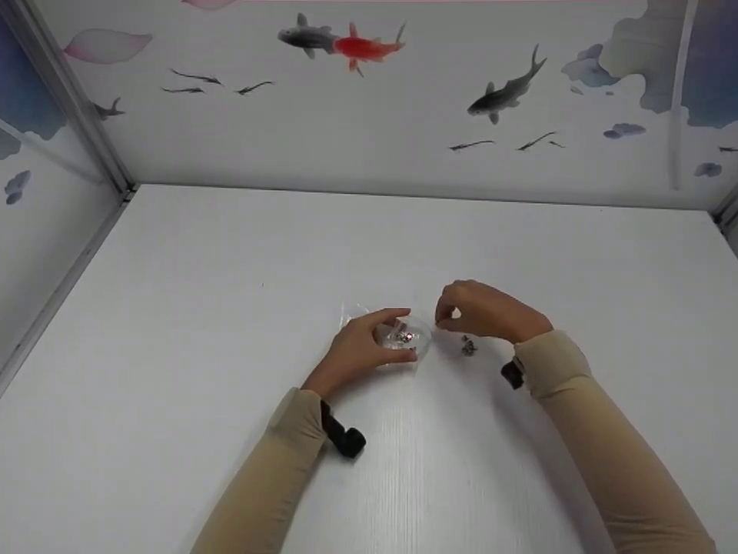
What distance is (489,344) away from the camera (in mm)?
587

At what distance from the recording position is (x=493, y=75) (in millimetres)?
644

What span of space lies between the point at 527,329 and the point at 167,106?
0.693 m

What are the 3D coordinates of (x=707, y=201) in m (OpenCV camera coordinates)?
(0.653, -0.146, 0.768)

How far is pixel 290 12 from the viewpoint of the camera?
0.600 meters

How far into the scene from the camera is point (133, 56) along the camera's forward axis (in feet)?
2.175

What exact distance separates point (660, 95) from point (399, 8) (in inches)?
17.15

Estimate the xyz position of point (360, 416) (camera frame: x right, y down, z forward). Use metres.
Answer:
(-0.010, 0.180, 0.529)

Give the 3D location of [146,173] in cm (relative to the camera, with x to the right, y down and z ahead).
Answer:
(-44.3, -20.5, 82.6)

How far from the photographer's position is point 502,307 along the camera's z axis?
471 mm

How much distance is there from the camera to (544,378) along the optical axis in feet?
1.407

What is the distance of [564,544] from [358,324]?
1.109ft

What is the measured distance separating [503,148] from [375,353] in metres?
0.455

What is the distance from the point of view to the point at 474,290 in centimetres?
49.9

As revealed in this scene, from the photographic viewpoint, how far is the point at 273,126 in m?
0.730

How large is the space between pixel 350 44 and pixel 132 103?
40.1cm

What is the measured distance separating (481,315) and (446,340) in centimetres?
12.5

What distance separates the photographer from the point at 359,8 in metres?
0.592

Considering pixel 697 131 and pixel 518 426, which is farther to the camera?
pixel 697 131
